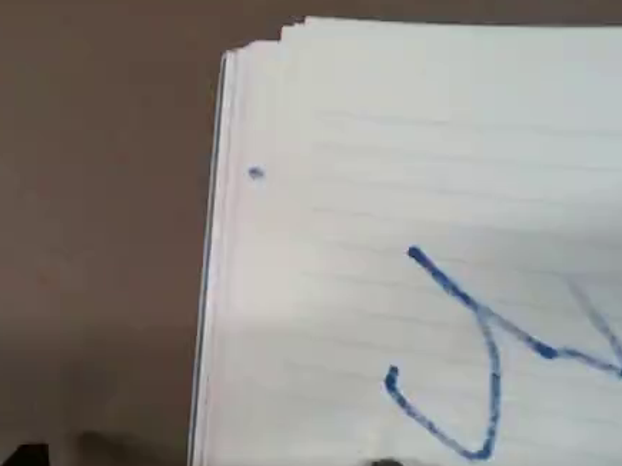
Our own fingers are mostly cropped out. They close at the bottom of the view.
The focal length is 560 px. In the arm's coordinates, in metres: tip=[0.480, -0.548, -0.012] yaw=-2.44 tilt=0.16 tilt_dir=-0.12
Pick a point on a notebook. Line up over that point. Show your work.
Notebook: pixel (451, 289)
Going straight down, the gripper lands at: (216, 454)
Gap right in the image ≈ 0.061 m
Gap up in the image ≈ 0.048 m
Image right, in the arm's axes = (cos(yaw), sin(yaw)) = (cos(-2.44), sin(-2.44)) = (-0.764, -0.645)
Image up, in the arm's axes = (-sin(yaw), cos(yaw)) = (0.645, -0.764)
Move = gap right · image right + gap up · image up = 0.061 · (-0.764, -0.645) + 0.048 · (0.645, -0.764) = (-0.016, -0.076) m
New position = tip + move = (0.480, -0.548) + (-0.016, -0.076) = (0.464, -0.624) m
Length of the move = √((-0.016)² + (-0.076)²) = 0.078 m
Lined up before the move (within 0.02 m)? 0.078 ≥ 0.02, so no
